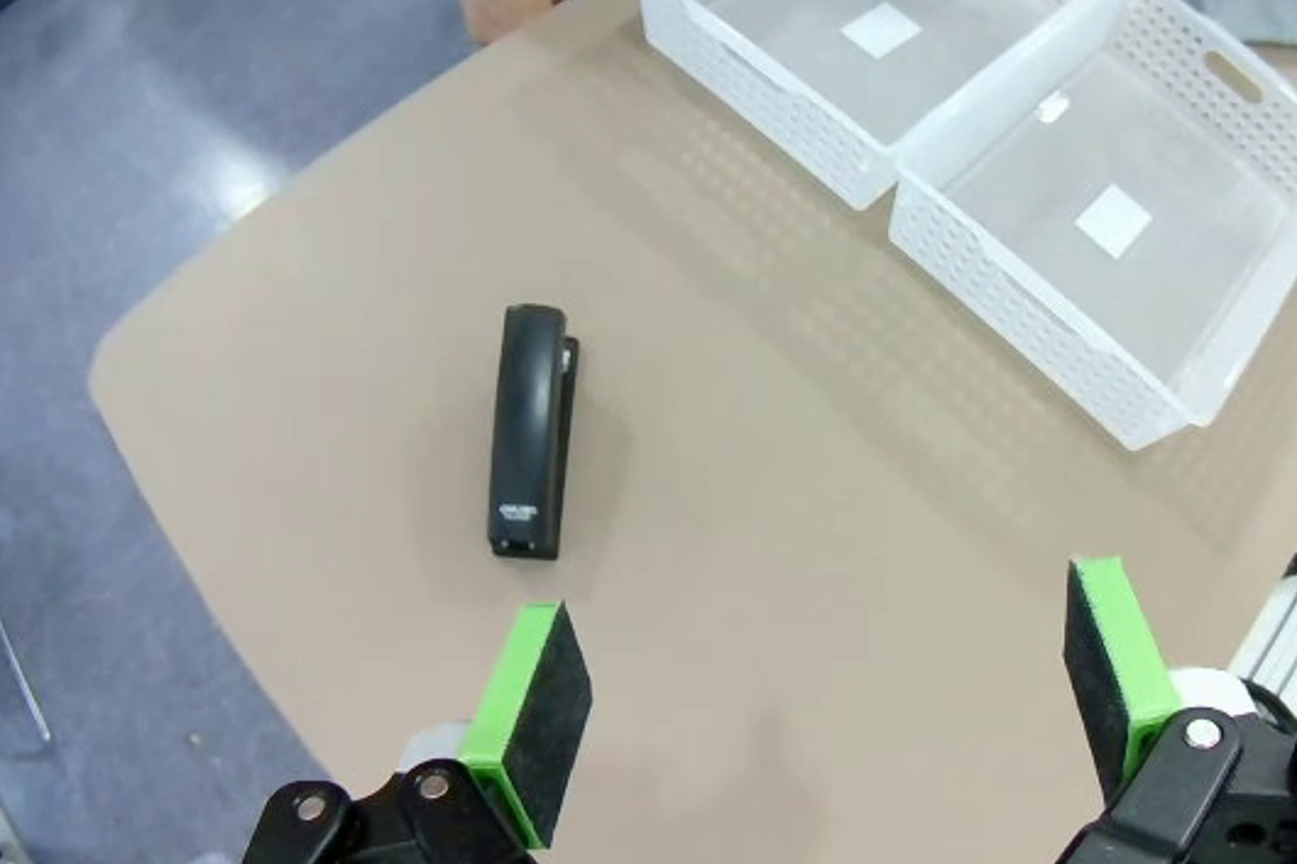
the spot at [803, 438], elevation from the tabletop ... 0mm
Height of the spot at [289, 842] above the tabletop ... 333mm
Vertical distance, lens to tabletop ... 432mm
